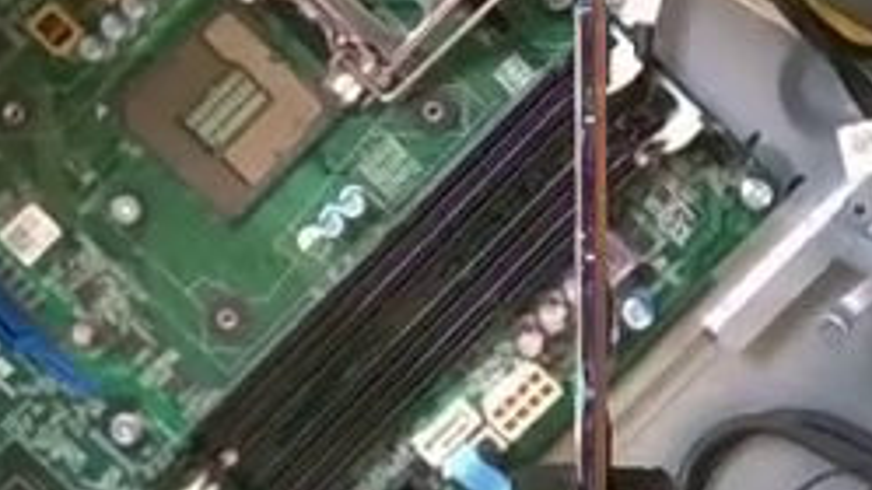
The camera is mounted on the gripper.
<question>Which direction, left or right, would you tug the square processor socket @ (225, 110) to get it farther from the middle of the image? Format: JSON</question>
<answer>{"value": "left"}</answer>
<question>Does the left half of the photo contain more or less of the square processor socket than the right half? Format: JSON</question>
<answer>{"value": "more"}</answer>
